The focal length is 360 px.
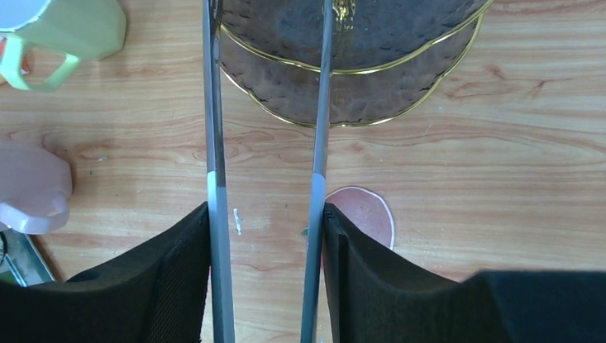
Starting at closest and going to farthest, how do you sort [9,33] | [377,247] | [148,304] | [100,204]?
[148,304] < [377,247] < [9,33] < [100,204]

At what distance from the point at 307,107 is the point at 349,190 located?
8.8 centimetres

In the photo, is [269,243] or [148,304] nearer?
[148,304]

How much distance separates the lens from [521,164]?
12.88 inches

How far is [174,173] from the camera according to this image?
350mm

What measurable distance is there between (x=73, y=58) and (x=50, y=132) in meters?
0.096

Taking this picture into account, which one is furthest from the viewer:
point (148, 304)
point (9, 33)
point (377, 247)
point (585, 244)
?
point (585, 244)

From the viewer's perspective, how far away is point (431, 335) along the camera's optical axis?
0.048 meters

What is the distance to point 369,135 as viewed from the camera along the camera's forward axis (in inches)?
13.23

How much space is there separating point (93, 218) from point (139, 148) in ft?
0.291

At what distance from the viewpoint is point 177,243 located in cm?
9.6

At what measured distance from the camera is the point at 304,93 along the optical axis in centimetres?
31.0

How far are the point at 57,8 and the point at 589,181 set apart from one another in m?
0.456

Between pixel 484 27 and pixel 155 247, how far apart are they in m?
0.344

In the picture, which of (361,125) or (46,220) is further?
(361,125)

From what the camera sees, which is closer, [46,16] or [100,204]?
[46,16]

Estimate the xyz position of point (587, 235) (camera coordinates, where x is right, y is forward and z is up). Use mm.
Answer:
(249, 324, -56)

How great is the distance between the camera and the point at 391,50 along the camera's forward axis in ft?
0.648

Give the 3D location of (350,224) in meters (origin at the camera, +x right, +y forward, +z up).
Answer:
(0.015, 0.116, -0.017)

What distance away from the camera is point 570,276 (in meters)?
0.036

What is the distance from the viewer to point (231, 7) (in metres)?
0.218

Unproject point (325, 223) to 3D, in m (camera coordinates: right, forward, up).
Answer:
(0.008, 0.130, -0.019)

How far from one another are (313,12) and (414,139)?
0.539 ft
